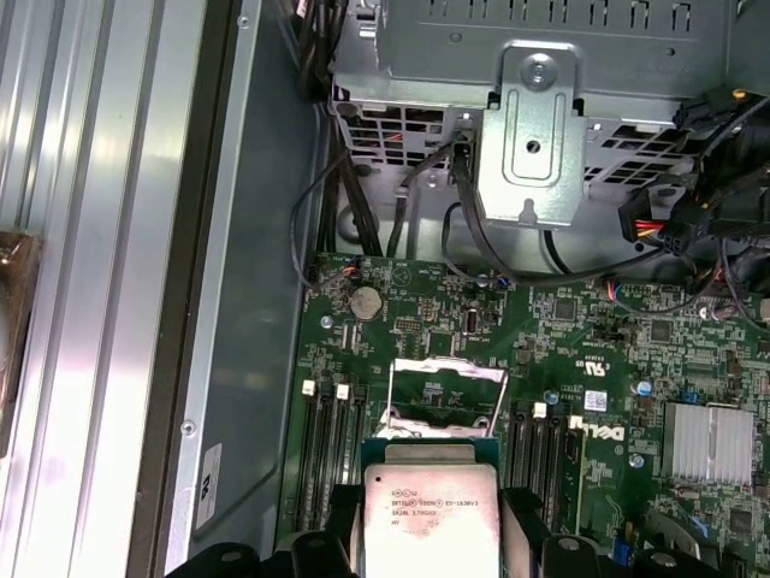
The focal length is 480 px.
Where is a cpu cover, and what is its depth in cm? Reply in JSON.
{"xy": [443, 395], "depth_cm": 29.2}
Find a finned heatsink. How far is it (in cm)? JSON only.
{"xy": [710, 440], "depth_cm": 27.2}
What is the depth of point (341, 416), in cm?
29.2
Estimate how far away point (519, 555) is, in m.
0.121
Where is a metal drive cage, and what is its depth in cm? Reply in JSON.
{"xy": [529, 121], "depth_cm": 22.0}
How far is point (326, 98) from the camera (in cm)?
27.3
